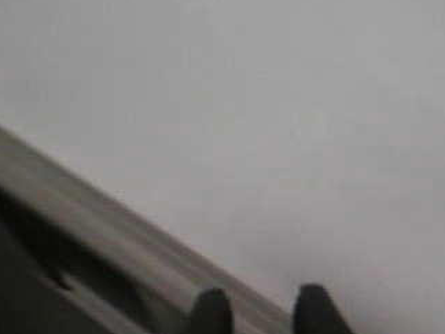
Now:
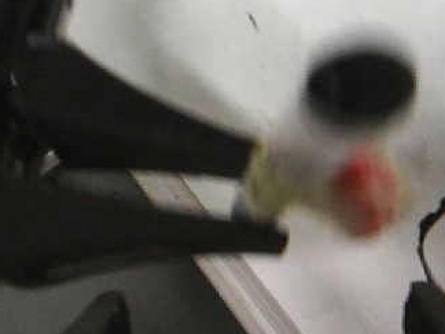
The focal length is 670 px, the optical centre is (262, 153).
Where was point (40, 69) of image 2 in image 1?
out of view
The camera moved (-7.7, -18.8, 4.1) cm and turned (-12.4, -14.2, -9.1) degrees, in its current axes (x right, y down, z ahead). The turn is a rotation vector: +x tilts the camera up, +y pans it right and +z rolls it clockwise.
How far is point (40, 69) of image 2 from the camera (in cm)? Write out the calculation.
Match in image 1: out of view, so can't triangulate
Depth ≈ 17.3 cm
